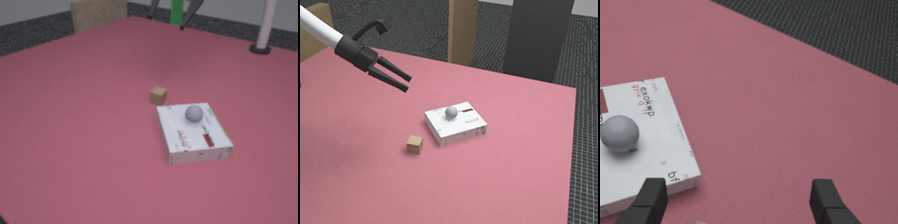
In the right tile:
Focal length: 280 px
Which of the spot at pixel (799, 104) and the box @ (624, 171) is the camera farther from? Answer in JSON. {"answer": "spot at pixel (799, 104)"}
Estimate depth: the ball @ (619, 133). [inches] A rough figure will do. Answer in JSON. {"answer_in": 12}
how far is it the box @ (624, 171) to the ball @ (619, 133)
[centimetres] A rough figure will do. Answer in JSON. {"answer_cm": 5}
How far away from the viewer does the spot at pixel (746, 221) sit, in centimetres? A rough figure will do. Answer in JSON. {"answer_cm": 36}
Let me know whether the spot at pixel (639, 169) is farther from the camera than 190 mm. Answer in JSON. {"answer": true}
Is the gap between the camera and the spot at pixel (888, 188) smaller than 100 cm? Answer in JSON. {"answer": true}
